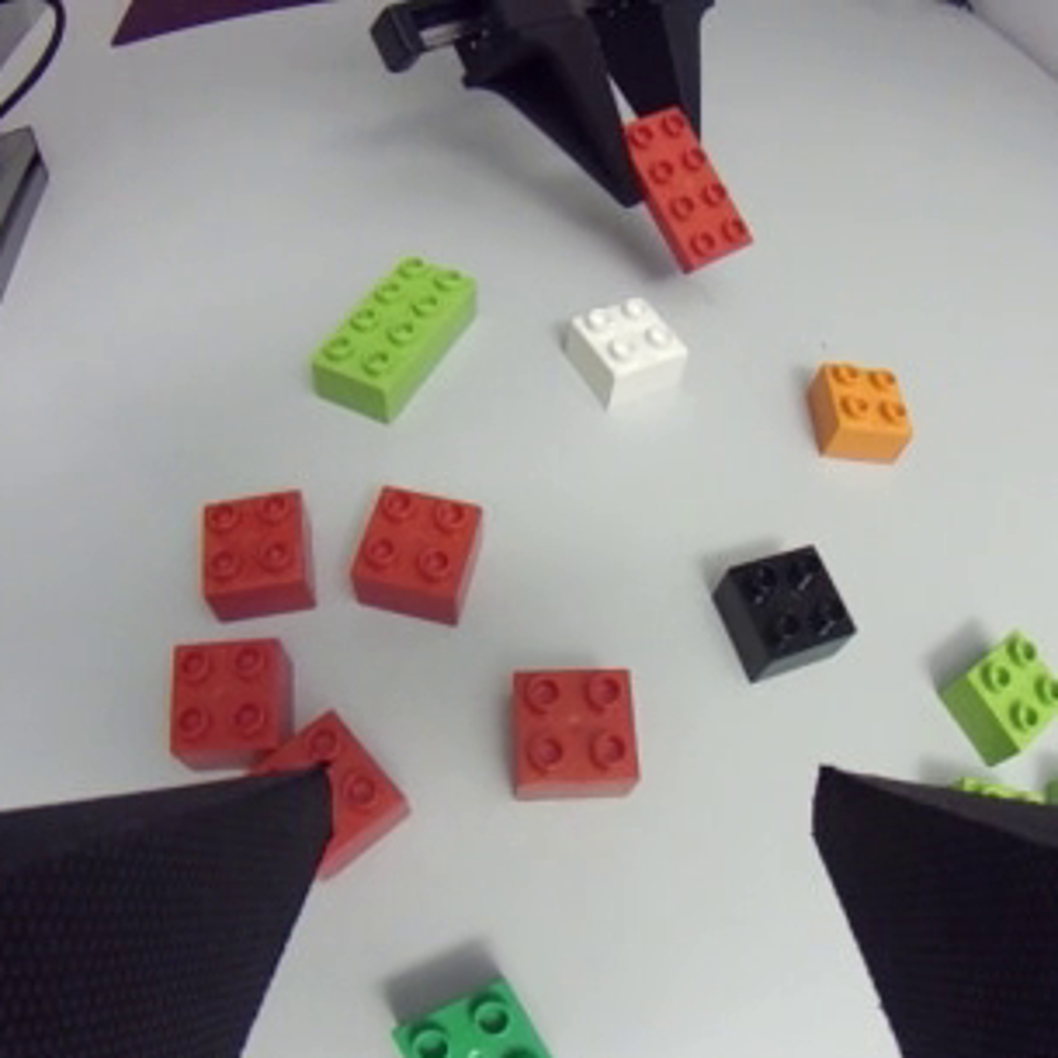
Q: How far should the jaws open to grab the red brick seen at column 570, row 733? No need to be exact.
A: 3 centimeters
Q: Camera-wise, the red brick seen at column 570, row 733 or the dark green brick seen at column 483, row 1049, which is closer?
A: The dark green brick
